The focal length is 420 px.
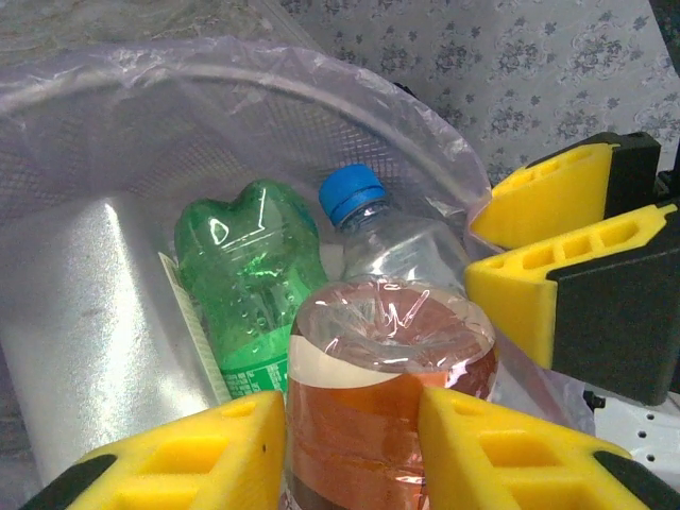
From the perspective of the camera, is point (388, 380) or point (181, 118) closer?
point (388, 380)

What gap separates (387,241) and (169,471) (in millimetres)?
125

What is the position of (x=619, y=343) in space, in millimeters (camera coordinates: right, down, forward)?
(81, 26, 121)

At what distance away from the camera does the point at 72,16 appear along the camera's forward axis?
430 mm

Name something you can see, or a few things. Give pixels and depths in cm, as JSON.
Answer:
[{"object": "orange label", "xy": [356, 430], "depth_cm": 9.5}, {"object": "round lavender-bagged bin", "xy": [351, 90], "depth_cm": 17.0}]

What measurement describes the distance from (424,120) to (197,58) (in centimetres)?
9.2

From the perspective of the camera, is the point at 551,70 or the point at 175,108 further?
the point at 551,70

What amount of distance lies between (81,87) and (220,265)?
3.15 inches

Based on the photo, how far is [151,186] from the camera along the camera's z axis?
17.5cm

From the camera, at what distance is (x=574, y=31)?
0.458m

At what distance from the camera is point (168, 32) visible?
0.478 metres

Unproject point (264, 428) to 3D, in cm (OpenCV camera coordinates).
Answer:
(-1.4, 3.1, 7.4)

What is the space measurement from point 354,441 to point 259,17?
1.938 ft

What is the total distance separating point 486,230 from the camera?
19.6cm

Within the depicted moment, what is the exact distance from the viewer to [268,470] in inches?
3.01

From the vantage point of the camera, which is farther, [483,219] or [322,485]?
[483,219]

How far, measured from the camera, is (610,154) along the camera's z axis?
166 millimetres

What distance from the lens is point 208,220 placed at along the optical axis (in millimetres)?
181
